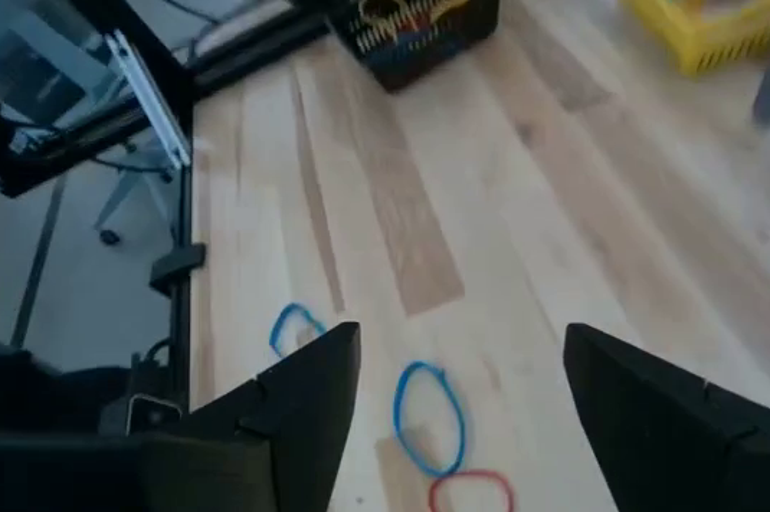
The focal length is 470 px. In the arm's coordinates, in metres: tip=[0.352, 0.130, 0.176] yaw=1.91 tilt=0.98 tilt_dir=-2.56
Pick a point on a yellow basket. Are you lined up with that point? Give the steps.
Yellow basket: at (711, 40)
Spot straight below the gripper: (552, 468)
Error right in the image ≈ 0.154 m
Error up in the image ≈ 0.265 m
Image right, in the arm's axes = (cos(yaw), sin(yaw)) = (cos(1.91), sin(1.91)) = (-0.333, 0.943)
Image up, in the arm's axes = (-sin(yaw), cos(yaw)) = (-0.943, -0.333)
Move = error right × image right + error up × image up = 0.154 × (-0.333, 0.943) + 0.265 × (-0.943, -0.333) = (-0.301, 0.057) m
Goal = tip + move = (0.352, 0.130) + (-0.301, 0.057) = (0.051, 0.187) m
Length of the move = √((-0.301)² + 0.057²) = 0.306 m
Lined up (within 0.02 m)? 0.306 ≥ 0.02, so no
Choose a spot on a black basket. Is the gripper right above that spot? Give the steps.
Black basket: at (405, 35)
Spot straight below the gripper: (552, 468)
Error right in the image ≈ -0.070 m
Error up in the image ≈ 0.354 m
Image right, in the arm's axes = (cos(yaw), sin(yaw)) = (cos(1.91), sin(1.91)) = (-0.333, 0.943)
Image up, in the arm's axes = (-sin(yaw), cos(yaw)) = (-0.943, -0.333)
Move = error right × image right + error up × image up = -0.070 × (-0.333, 0.943) + 0.354 × (-0.943, -0.333) = (-0.311, -0.184) m
Goal = tip + move = (0.352, 0.130) + (-0.311, -0.184) = (0.041, -0.054) m
Length of the move = √((-0.311)² + (-0.184)²) = 0.361 m
Lined up (within 0.02 m)? 0.361 ≥ 0.02, so no
